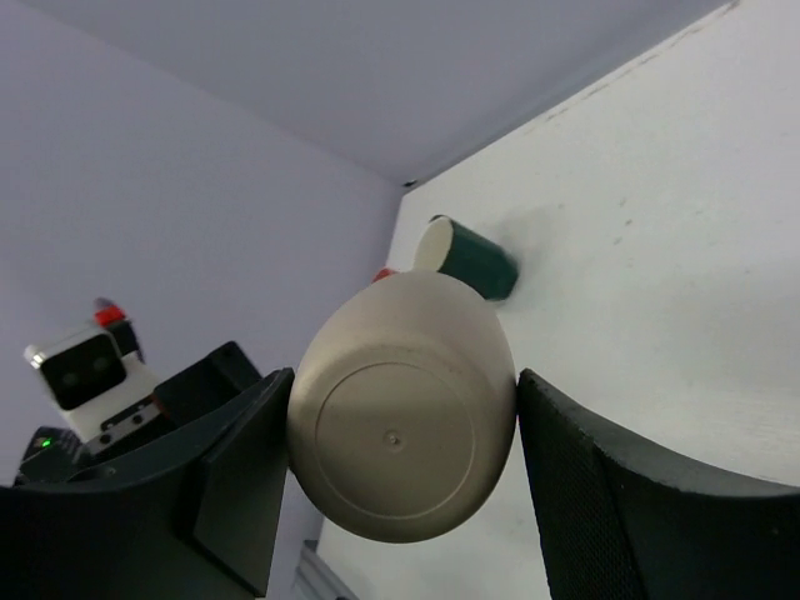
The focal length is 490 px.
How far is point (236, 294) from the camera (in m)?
0.881
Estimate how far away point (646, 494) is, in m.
0.063
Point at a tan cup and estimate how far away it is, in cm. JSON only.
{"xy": [401, 405], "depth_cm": 11.6}
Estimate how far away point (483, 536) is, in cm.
52.2
